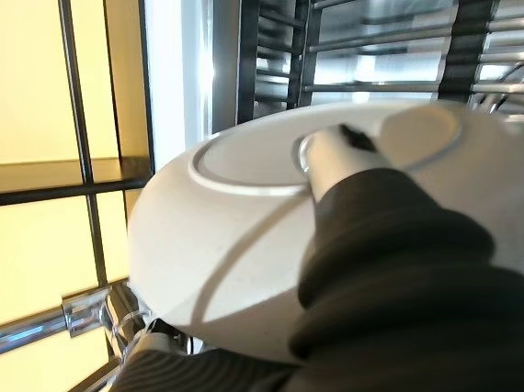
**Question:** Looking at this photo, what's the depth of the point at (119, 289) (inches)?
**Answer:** 10.8 in or so.

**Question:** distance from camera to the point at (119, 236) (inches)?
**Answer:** I'd say 13.5 in.

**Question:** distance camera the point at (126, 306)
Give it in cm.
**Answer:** Estimated at 26.2 cm.

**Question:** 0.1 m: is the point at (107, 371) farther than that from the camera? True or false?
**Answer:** true

